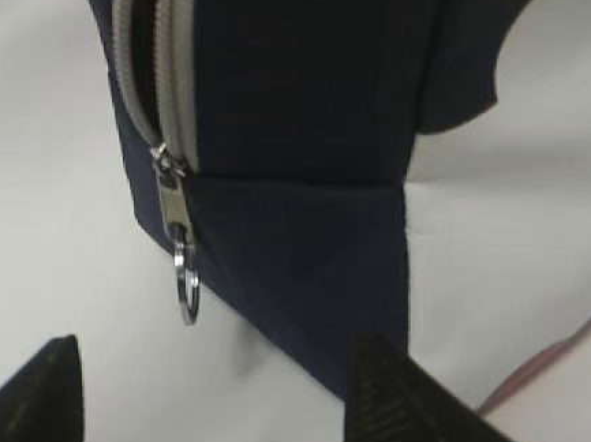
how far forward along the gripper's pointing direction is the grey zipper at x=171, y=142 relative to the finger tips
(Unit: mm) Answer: Roughly 53 mm.
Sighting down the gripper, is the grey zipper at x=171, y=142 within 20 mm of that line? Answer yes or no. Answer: No.
